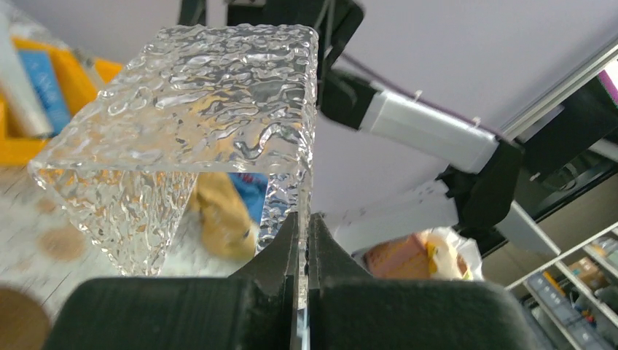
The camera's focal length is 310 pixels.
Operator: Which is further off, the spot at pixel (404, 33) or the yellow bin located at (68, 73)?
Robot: The spot at pixel (404, 33).
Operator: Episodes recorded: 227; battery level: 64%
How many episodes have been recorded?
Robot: 227 episodes have been recorded.
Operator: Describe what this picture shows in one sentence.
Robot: A dark gripper holds a clear, rippled plastic or glass piece above a cluttered surface, with a yellow bin at the left and a white and black robot arm in the background.
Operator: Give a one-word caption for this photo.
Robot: Robotics
